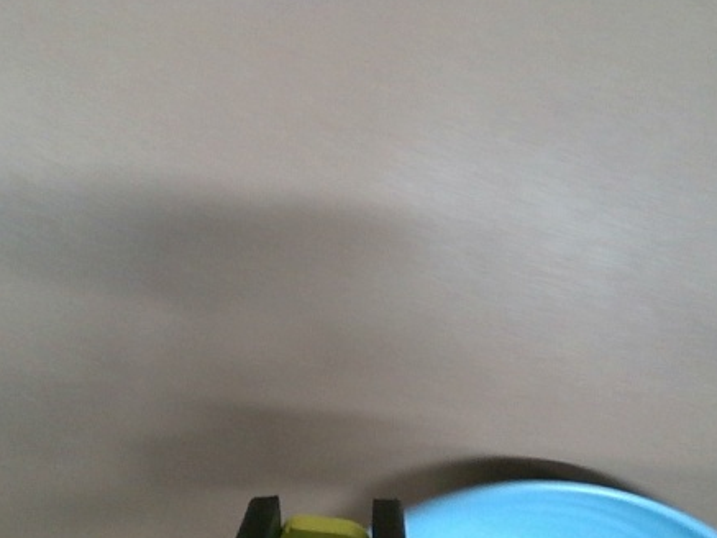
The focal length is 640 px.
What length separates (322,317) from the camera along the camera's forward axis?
8.99 inches

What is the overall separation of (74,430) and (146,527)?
0.149 feet

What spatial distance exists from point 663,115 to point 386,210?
0.332 feet

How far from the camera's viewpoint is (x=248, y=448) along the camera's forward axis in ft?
0.761

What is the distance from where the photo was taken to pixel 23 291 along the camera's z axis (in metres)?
0.233

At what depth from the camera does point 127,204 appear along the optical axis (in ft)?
0.754

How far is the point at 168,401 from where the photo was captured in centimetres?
23.3

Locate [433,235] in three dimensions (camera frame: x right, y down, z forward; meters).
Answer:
(0.027, -0.012, 0.225)

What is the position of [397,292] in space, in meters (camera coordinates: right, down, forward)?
(0.014, 0.009, 0.227)

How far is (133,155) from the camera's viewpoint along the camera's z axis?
0.229 m

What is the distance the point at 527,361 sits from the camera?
0.739ft

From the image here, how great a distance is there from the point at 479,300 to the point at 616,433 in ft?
0.228

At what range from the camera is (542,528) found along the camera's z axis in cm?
22.2

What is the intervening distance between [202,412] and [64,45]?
0.140 m

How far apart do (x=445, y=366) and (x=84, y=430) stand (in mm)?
136

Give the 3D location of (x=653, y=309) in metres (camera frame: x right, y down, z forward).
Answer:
(0.105, 0.014, 0.222)

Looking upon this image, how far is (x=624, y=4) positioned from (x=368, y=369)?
0.506 ft

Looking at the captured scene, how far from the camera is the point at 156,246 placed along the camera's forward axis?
23.0cm
